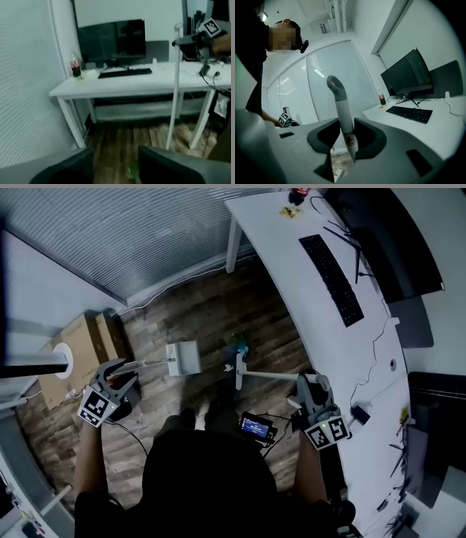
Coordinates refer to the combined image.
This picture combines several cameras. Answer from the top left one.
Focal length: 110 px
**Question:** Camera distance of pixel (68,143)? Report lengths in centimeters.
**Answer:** 100.9 centimeters

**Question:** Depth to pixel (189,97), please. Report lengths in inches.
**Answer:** 63.1 inches

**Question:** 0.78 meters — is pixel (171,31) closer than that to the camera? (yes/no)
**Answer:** no

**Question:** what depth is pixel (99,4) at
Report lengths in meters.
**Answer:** 1.092 meters

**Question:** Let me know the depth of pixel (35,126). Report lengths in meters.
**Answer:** 0.643 meters

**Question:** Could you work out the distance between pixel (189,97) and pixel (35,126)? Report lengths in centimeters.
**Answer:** 197.0 centimeters

